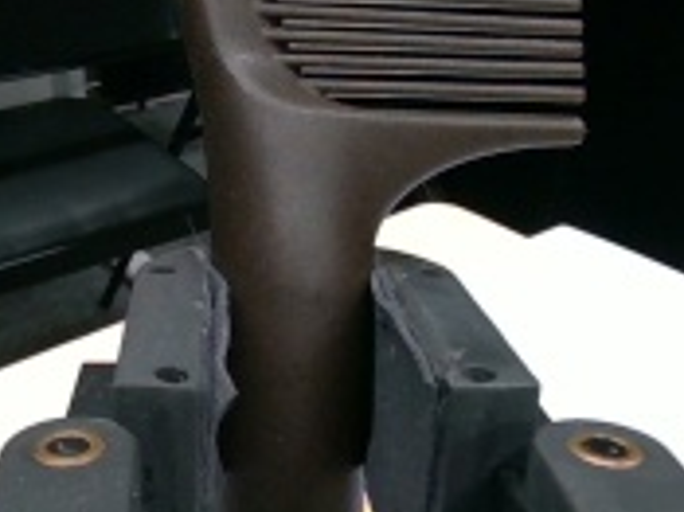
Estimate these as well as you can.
the spot at pixel (201,470) camera distance:
80 mm.
estimated depth of the spot at pixel (470,400):
80 mm.
the dark brown comb at (291,244) depth from viewpoint:
99 mm.
